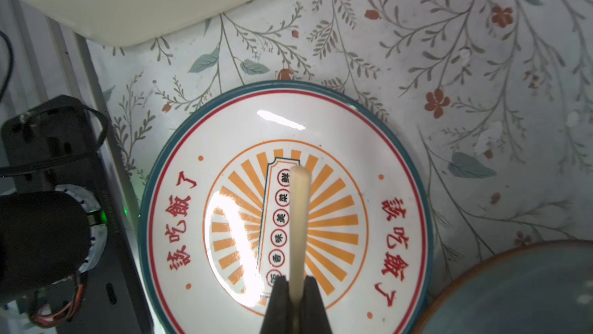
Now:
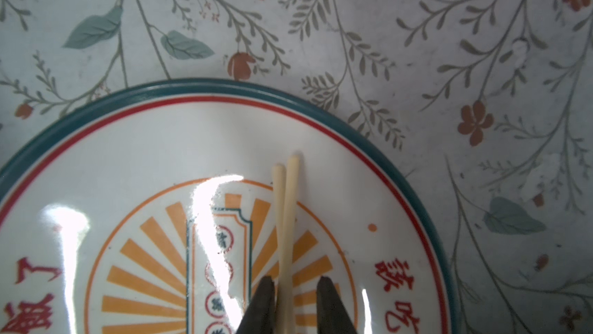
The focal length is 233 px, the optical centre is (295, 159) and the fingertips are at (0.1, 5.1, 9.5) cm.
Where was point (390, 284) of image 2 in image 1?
[391, 216]
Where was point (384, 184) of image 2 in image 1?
[387, 145]
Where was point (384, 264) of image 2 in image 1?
[387, 201]
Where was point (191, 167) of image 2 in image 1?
[268, 132]
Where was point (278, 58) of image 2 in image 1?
[307, 70]
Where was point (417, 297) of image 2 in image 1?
[407, 223]
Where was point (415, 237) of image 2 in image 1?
[407, 182]
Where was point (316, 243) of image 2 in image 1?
[344, 186]
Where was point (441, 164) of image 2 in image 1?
[414, 131]
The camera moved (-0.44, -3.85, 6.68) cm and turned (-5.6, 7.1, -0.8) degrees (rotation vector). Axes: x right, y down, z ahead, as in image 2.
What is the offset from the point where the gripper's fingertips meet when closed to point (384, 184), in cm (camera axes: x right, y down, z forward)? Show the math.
Match in image 1: (387, 145)
Lens distortion: small
With the camera's turn undone = (387, 145) rotated by (5.6, -7.1, 0.8) degrees = (356, 124)
Disparity in y = 124 - 184 = -60 px
Pixels from centre = 124 - 159 = -35 px
Depth = (focal length * move down - pixels from centre * move ahead) / disparity = (233 * (-3.85) - (-35) * 6.68) / (-60) = (-897.05 - (-233.8)) / (-60) = -663.25 / (-60) = 11.1 cm
Right of the camera = (x - centre x) * depth / focal length = (384 - 295) * 11.1 / 233 = 4.2 cm
Down from the camera = (y - centre y) * depth / focal length = (184 - 159) * 11.1 / 233 = 1.2 cm
From the fingertips = (right, down, depth) - fingertips = (4.2, 1.2, 11.1) - (0.1, 5.1, 9.5) = (4.1, -3.9, 1.6) cm
Between the fingers? no
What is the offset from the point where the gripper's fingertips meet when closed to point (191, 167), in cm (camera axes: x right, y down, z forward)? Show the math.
Match in image 1: (268, 132)
Lens distortion: small
With the camera's turn undone = (268, 132) rotated by (5.6, -7.1, 0.8) degrees = (238, 107)
Disparity in y = 107 - 167 = -60 px
Pixels from centre = 107 - 159 = -52 px
Depth = (focal length * move down - pixels from centre * move ahead) / disparity = (233 * (-3.85) - (-52) * 6.68) / (-60) = (-897.05 - (-347.36)) / (-60) = -549.69 / (-60) = 9.2 cm
Right of the camera = (x - centre x) * depth / focal length = (191 - 295) * 9.2 / 233 = -4.1 cm
Down from the camera = (y - centre y) * depth / focal length = (167 - 159) * 9.2 / 233 = 0.3 cm
From the fingertips = (right, down, depth) - fingertips = (-4.1, 0.3, 9.2) - (0.1, 5.1, 9.5) = (-4.2, -4.8, -0.3) cm
Between the fingers? no
